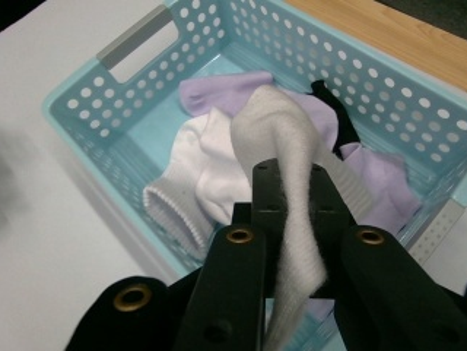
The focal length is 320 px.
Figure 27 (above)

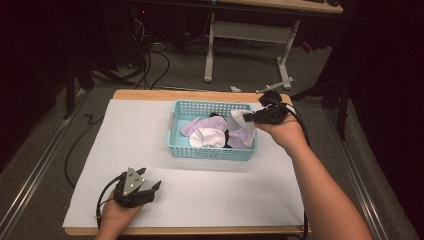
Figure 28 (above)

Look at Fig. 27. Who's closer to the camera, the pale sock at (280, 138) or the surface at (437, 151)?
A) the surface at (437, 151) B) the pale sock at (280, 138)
B

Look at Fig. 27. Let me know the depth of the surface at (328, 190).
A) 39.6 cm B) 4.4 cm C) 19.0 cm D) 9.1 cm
D

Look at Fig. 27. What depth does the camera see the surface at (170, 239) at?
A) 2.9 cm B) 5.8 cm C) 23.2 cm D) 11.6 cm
C

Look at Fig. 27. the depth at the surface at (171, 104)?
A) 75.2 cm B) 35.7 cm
B

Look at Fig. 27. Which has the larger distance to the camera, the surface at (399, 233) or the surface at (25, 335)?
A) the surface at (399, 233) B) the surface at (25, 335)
B

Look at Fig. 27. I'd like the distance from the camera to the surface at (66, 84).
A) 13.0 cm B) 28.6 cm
B

